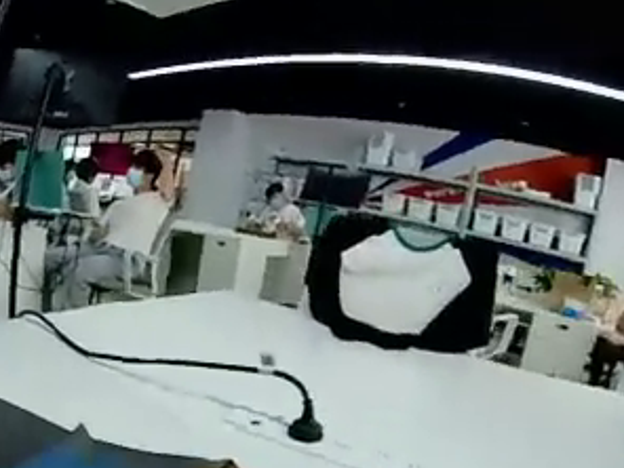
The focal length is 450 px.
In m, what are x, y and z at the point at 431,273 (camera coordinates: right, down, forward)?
(0.287, 0.091, 1.048)

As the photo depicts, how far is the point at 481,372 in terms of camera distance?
77.7cm

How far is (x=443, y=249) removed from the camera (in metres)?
1.069

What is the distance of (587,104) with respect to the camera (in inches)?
152.08

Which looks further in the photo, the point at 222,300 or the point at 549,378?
the point at 222,300

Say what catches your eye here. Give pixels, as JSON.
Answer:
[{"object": "black cable", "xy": [140, 361]}]

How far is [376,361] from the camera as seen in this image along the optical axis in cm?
74.5

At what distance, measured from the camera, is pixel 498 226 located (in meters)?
4.608

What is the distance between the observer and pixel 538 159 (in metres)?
4.766

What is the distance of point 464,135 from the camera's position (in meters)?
5.252

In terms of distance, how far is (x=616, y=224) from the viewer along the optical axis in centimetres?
404.0

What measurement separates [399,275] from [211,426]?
2.428 ft

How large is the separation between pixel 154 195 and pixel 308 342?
6.819ft

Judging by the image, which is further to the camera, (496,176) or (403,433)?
(496,176)

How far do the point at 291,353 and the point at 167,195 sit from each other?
7.274ft

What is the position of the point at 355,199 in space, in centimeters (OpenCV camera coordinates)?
(36.9, -30.6, 388.0)

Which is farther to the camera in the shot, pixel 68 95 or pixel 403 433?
pixel 68 95

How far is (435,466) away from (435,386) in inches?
10.89
